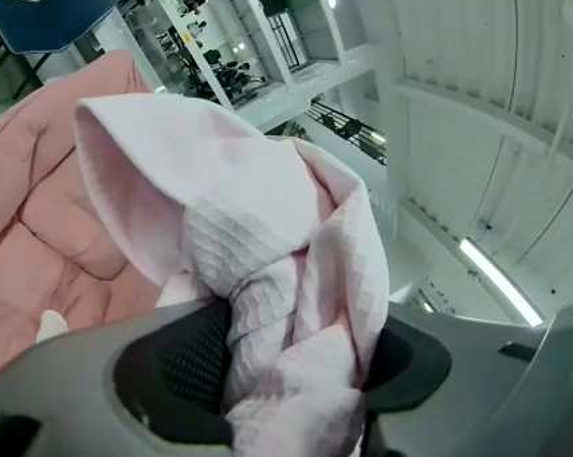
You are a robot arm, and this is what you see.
**Question:** Range to the cloth @ (256, 257)?
**Answer:** 10 centimeters

**Question:** Going by depth from the camera, is the point at (451, 295) the nearer one relative to the point at (349, 130)?
**Answer:** yes

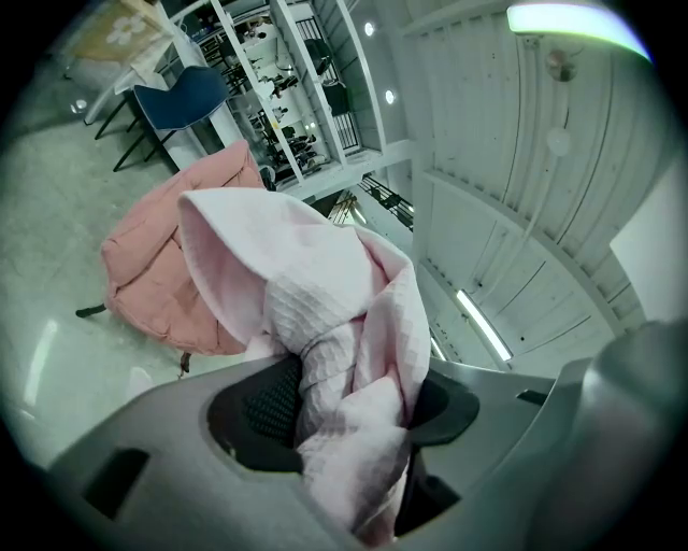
**Question:** Range to the point at (428, 219)?
**Answer:** 272 centimeters

**Question:** Going by depth from the camera, is the point at (479, 335) the nearer one relative to the point at (476, 361)?
**Answer:** yes

